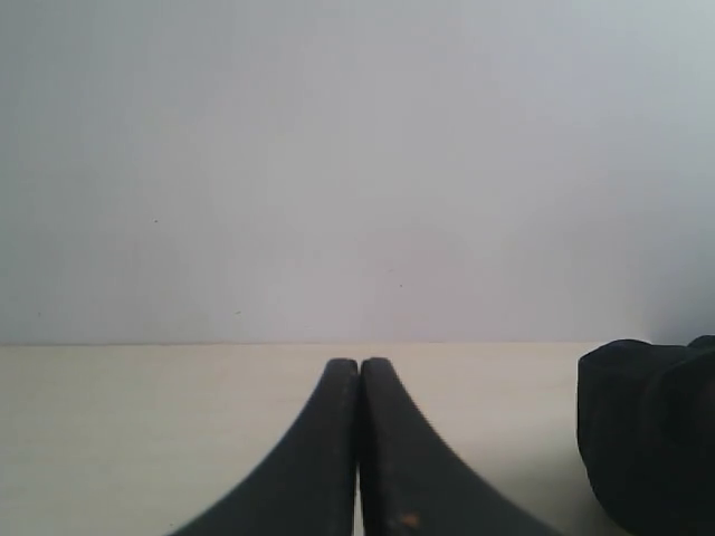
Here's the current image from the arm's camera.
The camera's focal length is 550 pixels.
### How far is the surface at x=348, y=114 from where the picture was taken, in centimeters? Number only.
64.8

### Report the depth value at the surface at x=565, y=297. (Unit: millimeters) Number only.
735

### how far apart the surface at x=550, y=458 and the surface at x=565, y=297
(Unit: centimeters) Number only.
27.6

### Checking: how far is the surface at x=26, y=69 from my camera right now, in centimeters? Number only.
61.1

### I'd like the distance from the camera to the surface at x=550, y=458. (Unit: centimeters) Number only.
51.2

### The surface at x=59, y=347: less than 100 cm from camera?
Yes

